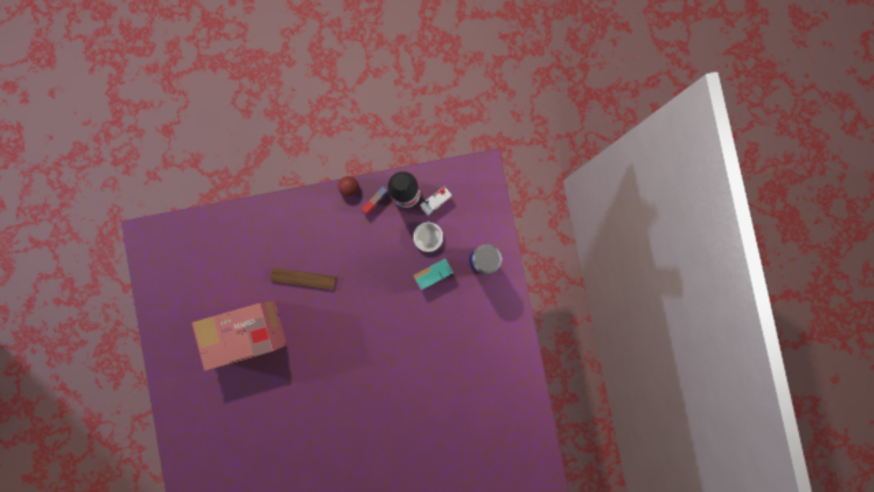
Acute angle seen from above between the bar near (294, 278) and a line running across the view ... 8 degrees
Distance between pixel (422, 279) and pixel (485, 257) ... 155 mm
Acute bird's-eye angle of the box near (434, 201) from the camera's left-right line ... 37 degrees
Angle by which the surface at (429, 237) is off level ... 1 degree
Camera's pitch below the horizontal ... 87 degrees
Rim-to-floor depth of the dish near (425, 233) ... 16 mm
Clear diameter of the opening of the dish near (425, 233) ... 54 mm
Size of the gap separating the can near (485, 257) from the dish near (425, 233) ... 63 mm
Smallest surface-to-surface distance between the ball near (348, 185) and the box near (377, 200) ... 31 mm
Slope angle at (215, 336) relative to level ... 0 degrees
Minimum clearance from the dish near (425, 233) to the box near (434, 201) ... 15 mm
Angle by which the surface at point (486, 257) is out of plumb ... 90 degrees
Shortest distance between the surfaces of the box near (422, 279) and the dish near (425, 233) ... 26 mm
